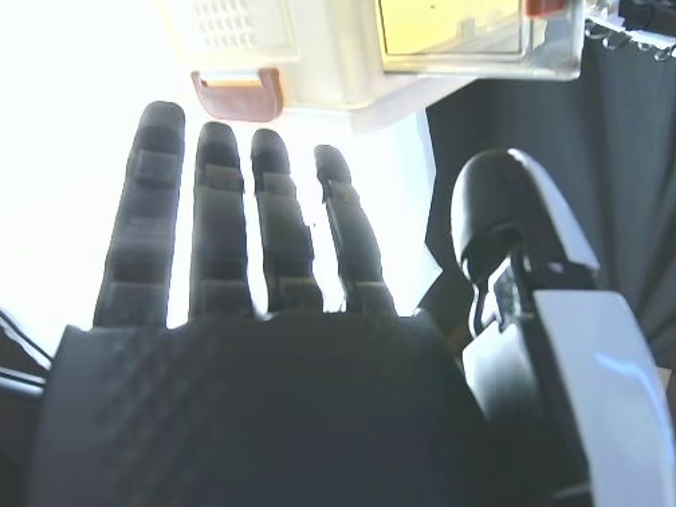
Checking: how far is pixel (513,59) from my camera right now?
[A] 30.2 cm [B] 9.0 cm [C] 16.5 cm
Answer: C
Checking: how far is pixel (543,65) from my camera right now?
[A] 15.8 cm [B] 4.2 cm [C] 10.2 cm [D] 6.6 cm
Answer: A
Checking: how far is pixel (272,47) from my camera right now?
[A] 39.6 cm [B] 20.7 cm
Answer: B
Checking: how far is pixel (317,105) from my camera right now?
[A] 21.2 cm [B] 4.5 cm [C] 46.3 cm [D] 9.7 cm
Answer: A
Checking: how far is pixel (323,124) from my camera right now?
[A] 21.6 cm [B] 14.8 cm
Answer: A
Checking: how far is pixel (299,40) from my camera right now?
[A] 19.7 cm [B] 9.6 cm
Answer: A
